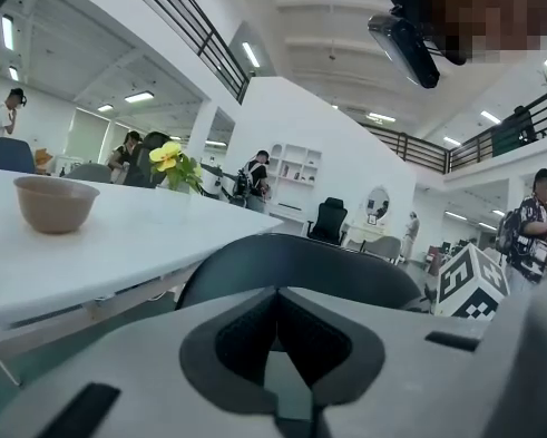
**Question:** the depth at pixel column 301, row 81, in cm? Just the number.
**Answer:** 525.9

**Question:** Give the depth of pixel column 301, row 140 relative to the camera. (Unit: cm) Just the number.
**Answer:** 282.4

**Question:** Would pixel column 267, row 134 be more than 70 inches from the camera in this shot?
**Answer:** yes

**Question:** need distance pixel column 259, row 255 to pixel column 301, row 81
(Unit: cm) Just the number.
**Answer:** 742.2

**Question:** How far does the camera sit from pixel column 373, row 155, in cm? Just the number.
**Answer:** 257.3

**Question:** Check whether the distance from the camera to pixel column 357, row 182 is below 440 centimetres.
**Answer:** yes

